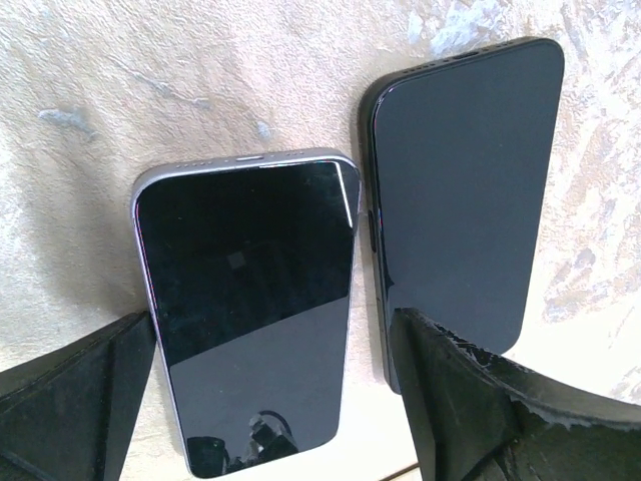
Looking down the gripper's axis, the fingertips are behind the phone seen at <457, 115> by 3.9 centimeters.
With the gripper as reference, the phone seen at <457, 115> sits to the right.
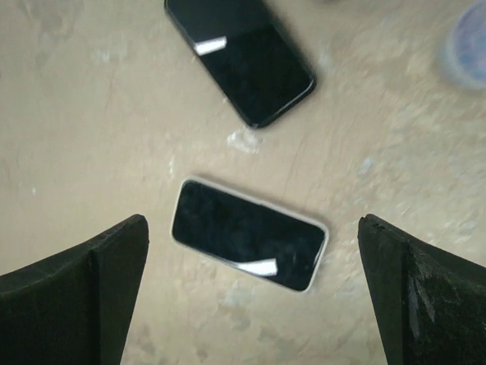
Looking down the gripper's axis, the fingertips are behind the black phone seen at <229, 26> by 21.8 centimeters.
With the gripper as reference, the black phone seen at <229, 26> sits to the left.
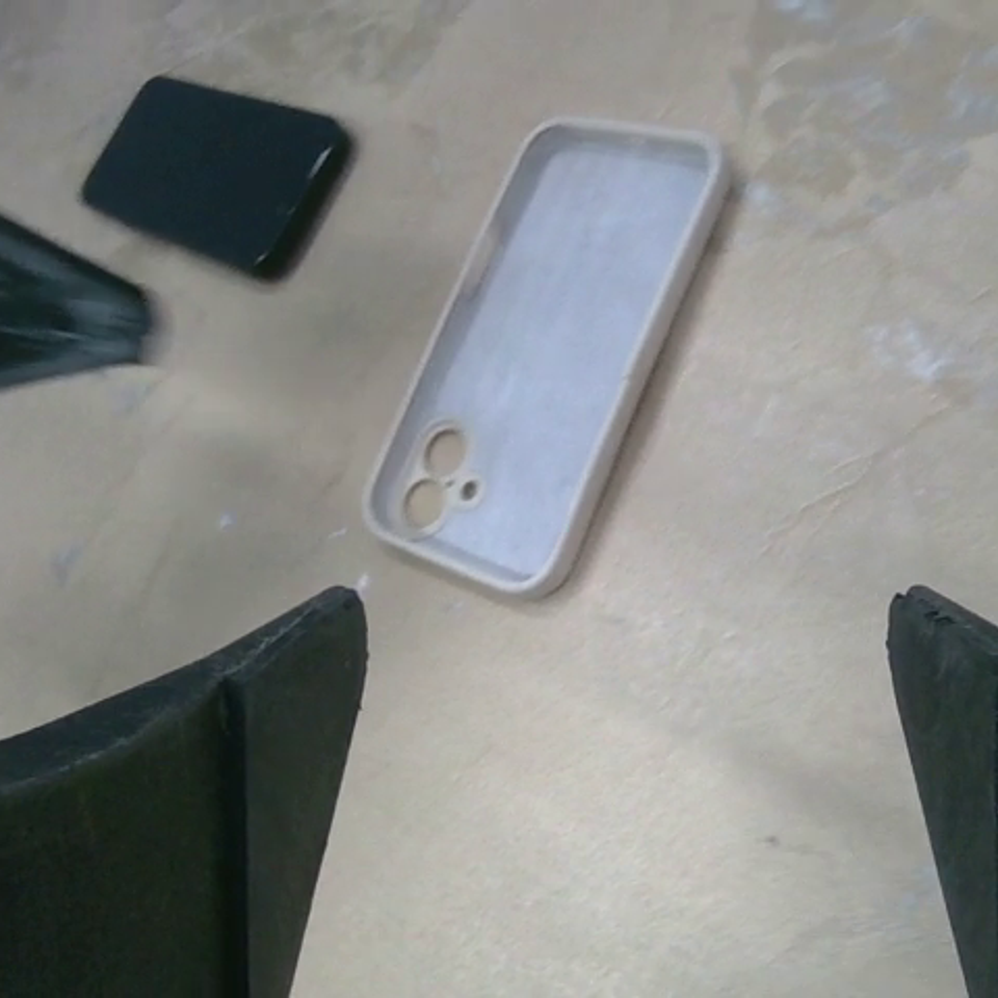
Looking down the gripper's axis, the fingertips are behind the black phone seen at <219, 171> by 25.8 centimeters.
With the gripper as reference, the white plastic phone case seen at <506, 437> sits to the left.
